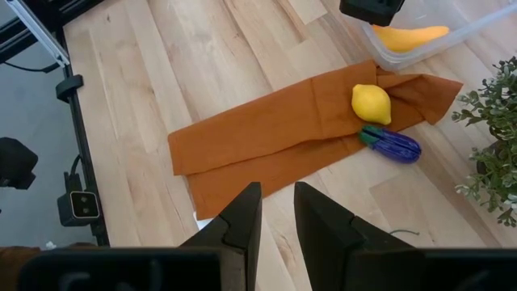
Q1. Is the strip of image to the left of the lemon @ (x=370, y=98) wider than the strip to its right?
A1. yes

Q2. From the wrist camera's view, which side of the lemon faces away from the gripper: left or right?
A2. right

